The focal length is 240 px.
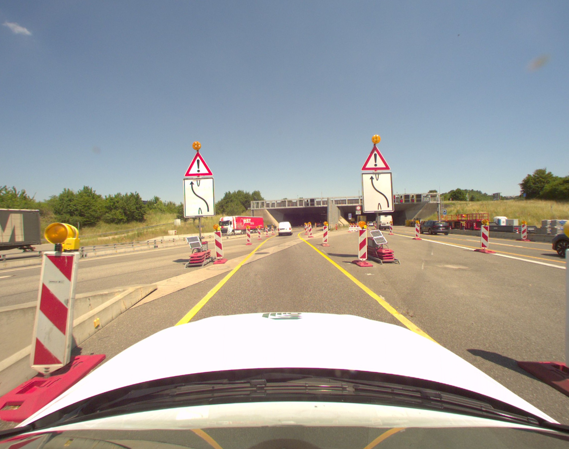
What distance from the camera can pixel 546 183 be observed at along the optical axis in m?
68.6

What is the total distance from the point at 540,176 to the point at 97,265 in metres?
102

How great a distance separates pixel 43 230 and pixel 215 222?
1756 inches

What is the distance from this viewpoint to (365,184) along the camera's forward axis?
981 centimetres

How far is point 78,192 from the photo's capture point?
46548 mm

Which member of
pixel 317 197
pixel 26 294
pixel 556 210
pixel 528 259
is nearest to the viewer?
pixel 26 294

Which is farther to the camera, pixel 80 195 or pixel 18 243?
pixel 80 195

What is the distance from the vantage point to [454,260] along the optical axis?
9146 millimetres

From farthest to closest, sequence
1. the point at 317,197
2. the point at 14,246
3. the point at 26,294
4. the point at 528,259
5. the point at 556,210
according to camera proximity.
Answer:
the point at 317,197 > the point at 556,210 > the point at 14,246 > the point at 528,259 > the point at 26,294

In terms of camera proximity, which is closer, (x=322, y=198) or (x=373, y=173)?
(x=373, y=173)

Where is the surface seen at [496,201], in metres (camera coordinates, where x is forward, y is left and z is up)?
(64.50, -55.32, 5.84)

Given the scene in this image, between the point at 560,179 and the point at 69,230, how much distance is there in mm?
116601

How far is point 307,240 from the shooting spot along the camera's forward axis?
19.5 meters

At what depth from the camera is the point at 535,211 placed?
4006 centimetres

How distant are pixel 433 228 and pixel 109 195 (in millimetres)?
62874

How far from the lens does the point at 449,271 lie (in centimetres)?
722

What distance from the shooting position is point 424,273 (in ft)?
23.0

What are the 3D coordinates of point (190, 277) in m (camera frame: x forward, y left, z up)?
(6.70, 2.65, -1.47)

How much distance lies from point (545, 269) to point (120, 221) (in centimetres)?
6640

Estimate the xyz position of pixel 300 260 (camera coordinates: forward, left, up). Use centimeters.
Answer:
(957, -62, -140)

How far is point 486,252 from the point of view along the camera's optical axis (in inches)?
444

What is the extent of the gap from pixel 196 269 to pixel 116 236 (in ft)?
134

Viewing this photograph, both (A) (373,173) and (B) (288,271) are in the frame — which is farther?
(A) (373,173)
